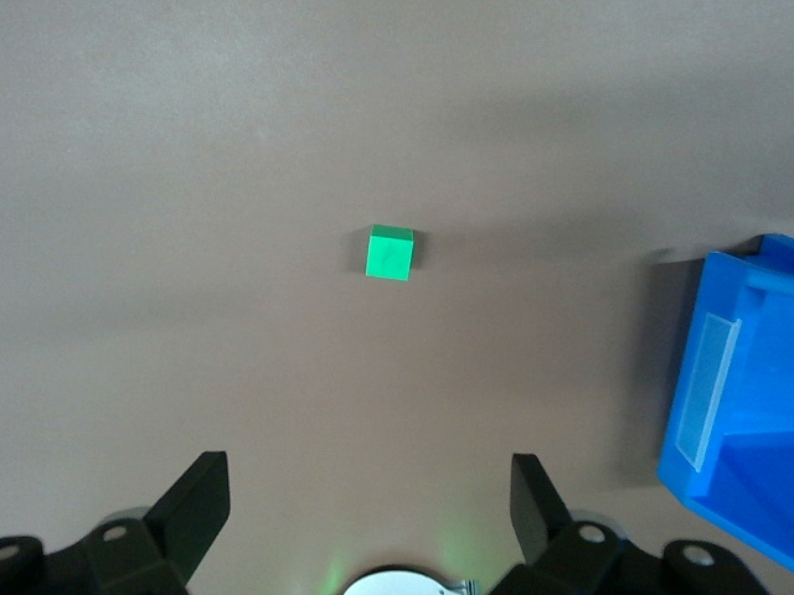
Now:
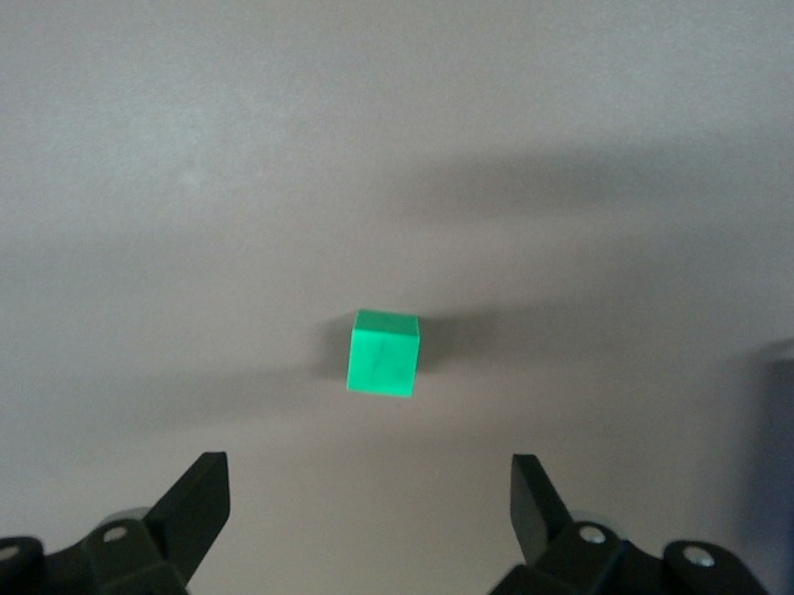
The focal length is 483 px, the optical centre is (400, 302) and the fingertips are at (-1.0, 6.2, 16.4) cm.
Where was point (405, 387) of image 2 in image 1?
[403, 273]
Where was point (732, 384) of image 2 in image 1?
[627, 279]
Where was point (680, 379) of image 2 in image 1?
[591, 276]
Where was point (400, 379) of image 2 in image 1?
[400, 268]
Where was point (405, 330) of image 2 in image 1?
[404, 237]
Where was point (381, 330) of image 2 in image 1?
[389, 236]
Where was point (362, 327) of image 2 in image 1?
[377, 235]
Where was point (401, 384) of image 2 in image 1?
[401, 272]
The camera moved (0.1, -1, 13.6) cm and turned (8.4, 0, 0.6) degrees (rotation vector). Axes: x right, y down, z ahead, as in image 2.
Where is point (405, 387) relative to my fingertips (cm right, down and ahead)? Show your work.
Same point in image 1: (403, 273)
Lens distortion: small
Without the rotation = (403, 273) rotated by (-8.4, 0, -0.6) degrees = (403, 344)
Parallax in y = 344 − 387 = -43 px
Pixels from centre = 344 − 302 = 42 px
Depth = (focal length × move down − pixels from centre × move ahead) / parallax = (483 × (-1) − 42 × 13.6) / (-43) = (-483 − 571.2) / (-43) = -1054.2 / (-43) = 24.5 cm
Right of the camera = (x − centre x) × depth / focal length = (405 − 400) × 24.5 / 483 = 0.3 cm
Down from the camera = (y − centre y) × depth / focal length = (387 − 302) × 24.5 / 483 = 4.3 cm
Offset = (right, down, depth) − fingertips = (0.3, 4.3, 24.5) − (-1.0, 6.2, 16.4) = (1.3, -1.9, 8.1) cm
Between the fingers? no
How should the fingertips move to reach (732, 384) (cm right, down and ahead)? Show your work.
Same point in image 1: (627, 279)
Lens distortion: small
Without the rotation = (627, 279) rotated by (-8.4, 0, -0.6) degrees = (628, 348)
Parallax in x = 628 − 732 = -104 px
Pixels from centre = 628 − 400 = 228 px
Depth = (focal length × move right − pixels from centre × move ahead) / parallax = (483 × 0.1 − 228 × 13.6) / (-104) = (48.3 − 3100.8) / (-104) = -3052.5 / (-104) = 29.4 cm
Right of the camera ≈ 20.5 cm
Down from the camera ≈ 5.1 cm
Offset = (right, down, depth) − fingertips = (20.5, 5.1, 29.4) − (-1.0, 6.2, 16.4) = (21.5, -1.1, 13.0) cm
Between the fingers? no
